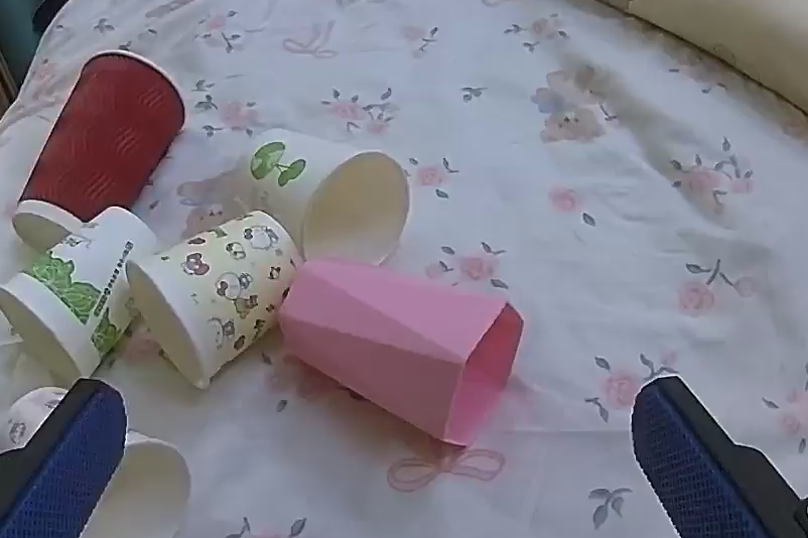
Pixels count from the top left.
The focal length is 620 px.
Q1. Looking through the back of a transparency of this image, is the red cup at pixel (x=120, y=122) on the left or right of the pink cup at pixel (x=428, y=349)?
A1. right

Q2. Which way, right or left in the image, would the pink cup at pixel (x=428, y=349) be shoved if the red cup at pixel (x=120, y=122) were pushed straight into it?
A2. right

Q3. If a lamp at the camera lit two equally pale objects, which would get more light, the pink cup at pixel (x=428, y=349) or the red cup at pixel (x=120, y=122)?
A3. the pink cup

